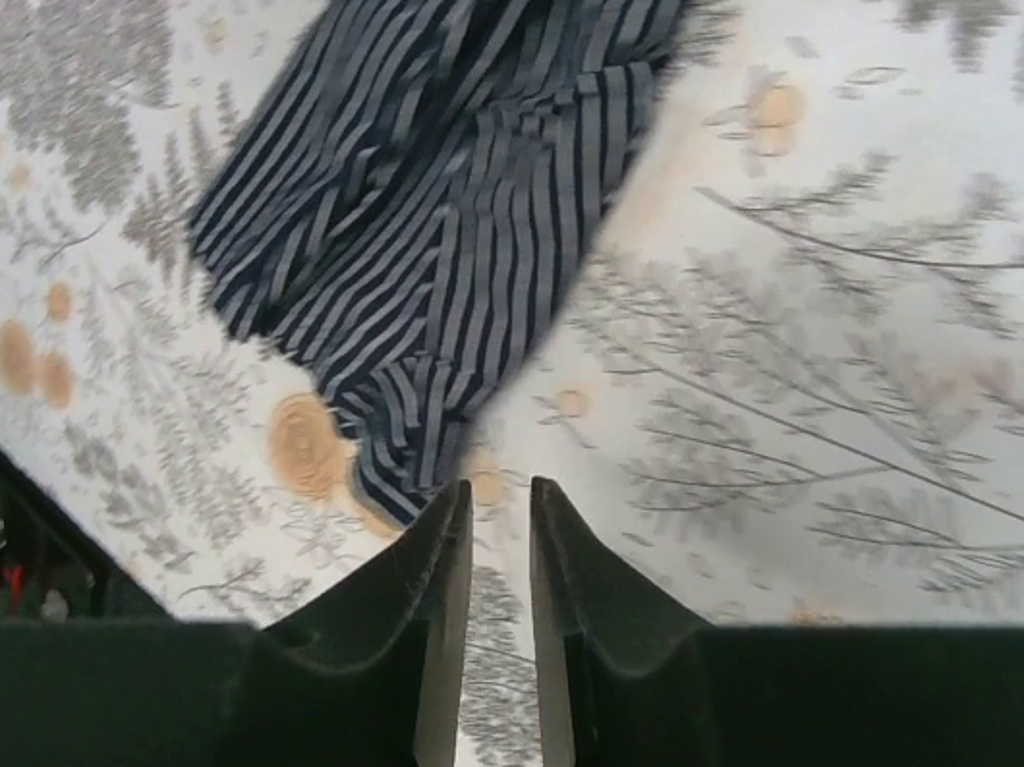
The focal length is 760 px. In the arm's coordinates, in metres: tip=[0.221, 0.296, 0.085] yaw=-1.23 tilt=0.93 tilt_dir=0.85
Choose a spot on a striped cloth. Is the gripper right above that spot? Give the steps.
Striped cloth: pixel (397, 223)
Where the gripper would land: (644, 449)
Offset right in the picture ≈ -0.075 m
Offset up in the picture ≈ 0.065 m
Picture right, in the arm's axes = (cos(yaw), sin(yaw)) = (cos(-1.23), sin(-1.23)) = (0.334, -0.942)
Picture up, in the arm's axes = (-sin(yaw), cos(yaw)) = (0.942, 0.334)
Move = offset right * picture right + offset up * picture up = -0.075 * (0.334, -0.942) + 0.065 * (0.942, 0.334) = (0.036, 0.092) m
Goal = tip + move = (0.221, 0.296) + (0.036, 0.092) = (0.257, 0.388) m
Length of the move = sqrt(0.036^2 + 0.092^2) = 0.099 m
Lined up (within 0.02 m)? 0.099 >= 0.02, so no
